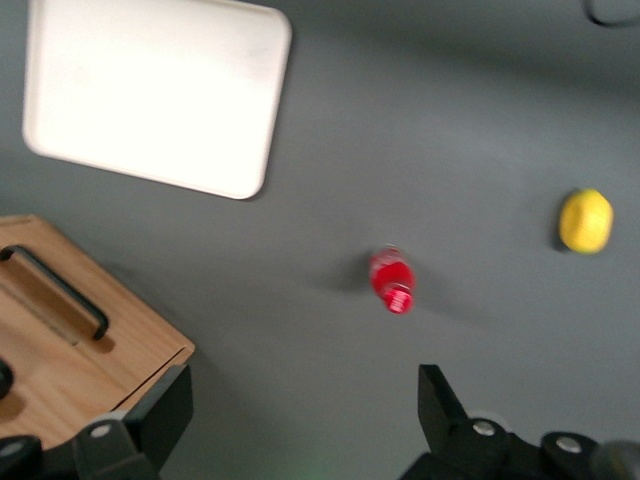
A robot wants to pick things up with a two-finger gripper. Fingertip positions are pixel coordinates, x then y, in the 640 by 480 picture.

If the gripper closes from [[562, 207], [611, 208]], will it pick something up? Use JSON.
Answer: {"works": true}

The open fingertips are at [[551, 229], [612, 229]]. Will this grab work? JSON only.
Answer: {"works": true}

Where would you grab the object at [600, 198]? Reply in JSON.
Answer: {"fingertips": [[560, 205], [607, 239]]}

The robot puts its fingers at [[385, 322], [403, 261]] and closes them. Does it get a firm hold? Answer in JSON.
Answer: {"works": true}

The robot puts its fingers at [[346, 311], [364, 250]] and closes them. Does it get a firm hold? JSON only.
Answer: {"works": false, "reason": "misses"}

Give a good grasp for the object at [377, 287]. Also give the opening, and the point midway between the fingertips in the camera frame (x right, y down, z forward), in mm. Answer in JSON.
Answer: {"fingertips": [[371, 294], [419, 280]], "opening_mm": 55, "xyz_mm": [78, 52, 425]}

